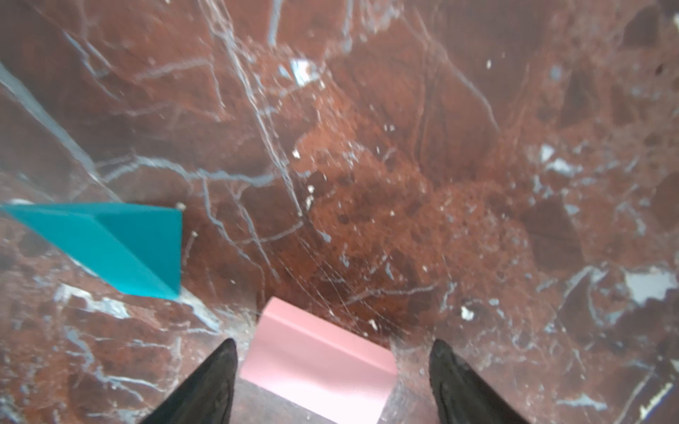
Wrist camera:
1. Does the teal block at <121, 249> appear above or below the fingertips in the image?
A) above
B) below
A
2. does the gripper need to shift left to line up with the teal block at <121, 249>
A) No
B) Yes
B
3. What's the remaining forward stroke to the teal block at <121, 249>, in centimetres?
0.8 centimetres
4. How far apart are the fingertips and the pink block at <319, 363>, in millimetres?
8 millimetres
